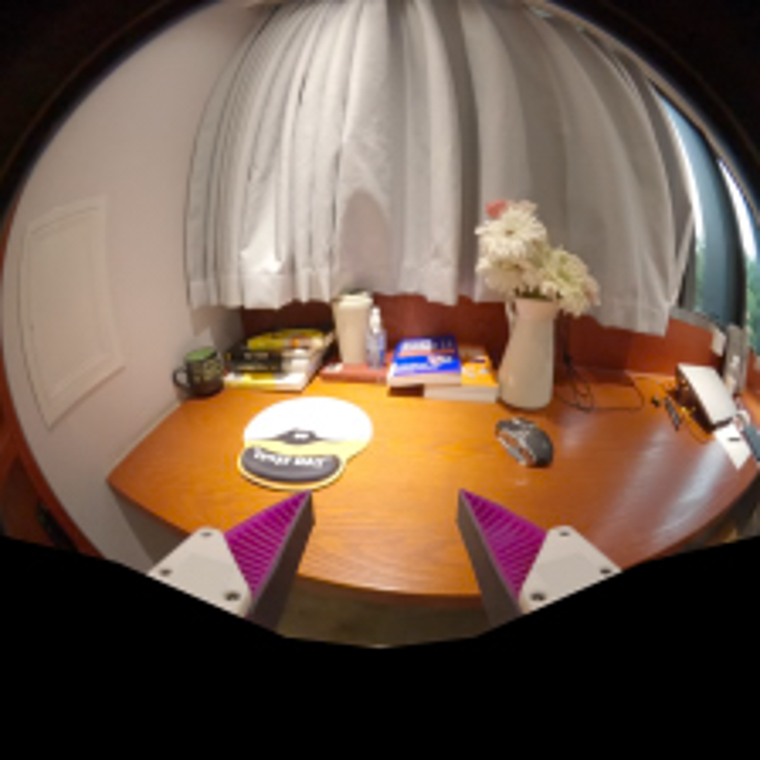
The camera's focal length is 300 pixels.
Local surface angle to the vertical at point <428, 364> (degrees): 84
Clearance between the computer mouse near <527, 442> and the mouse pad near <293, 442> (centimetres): 21.3
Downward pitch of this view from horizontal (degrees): 27
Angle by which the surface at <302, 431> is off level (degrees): 2
